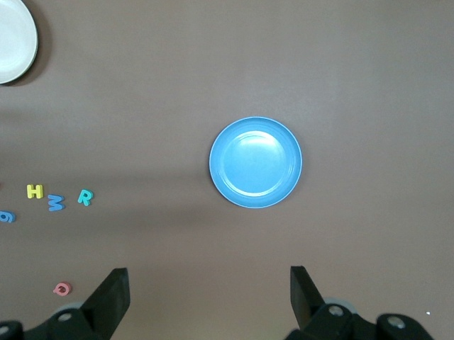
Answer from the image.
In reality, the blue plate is 19.8 centimetres wide.
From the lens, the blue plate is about 60.6 centimetres away.
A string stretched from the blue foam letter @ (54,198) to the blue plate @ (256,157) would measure 47.1 centimetres.
